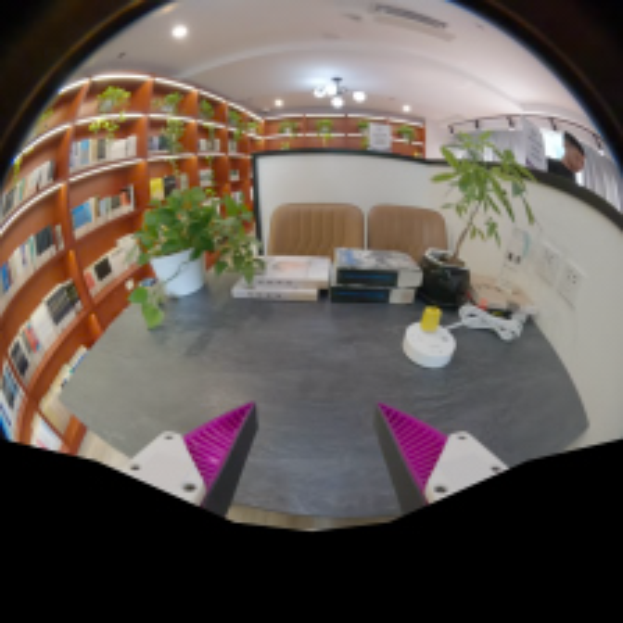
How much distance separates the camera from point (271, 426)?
Roughly 30.3 centimeters.
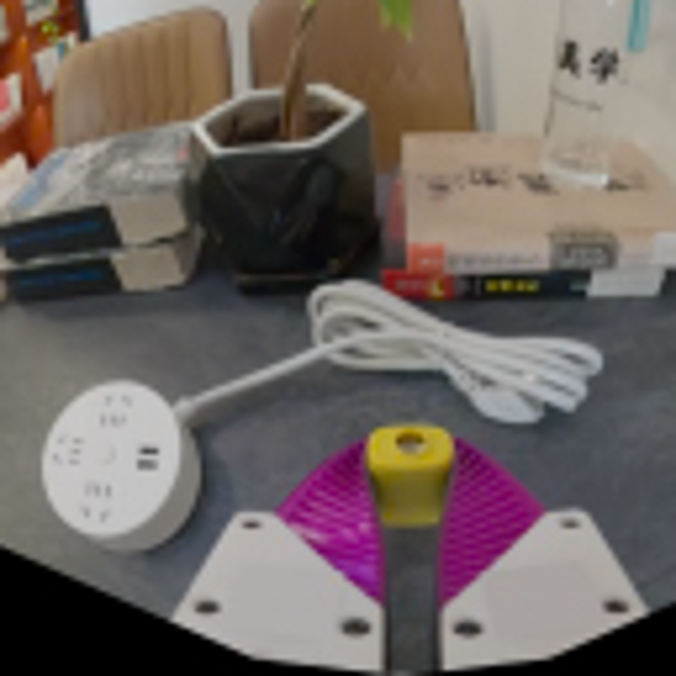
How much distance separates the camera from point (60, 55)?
Roughly 208.5 centimeters.
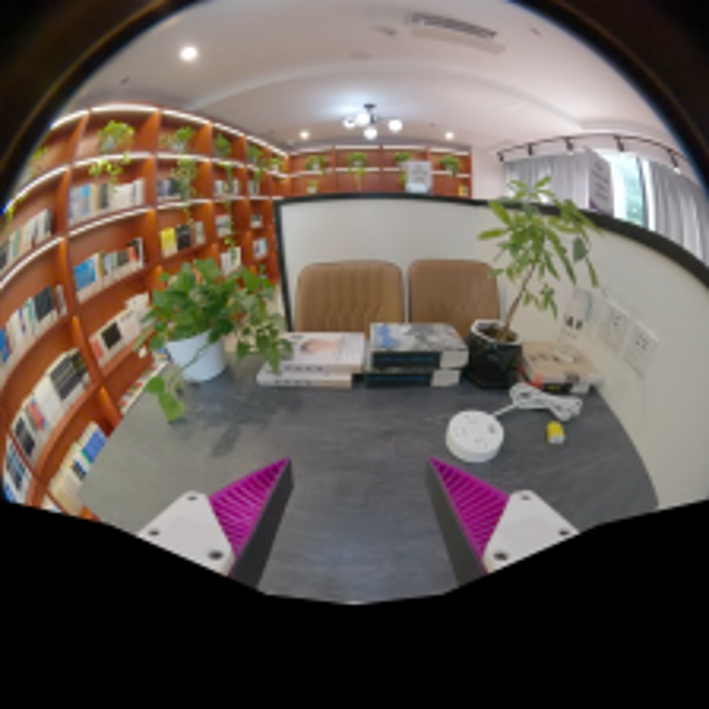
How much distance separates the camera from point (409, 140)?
Roughly 349.8 centimeters.
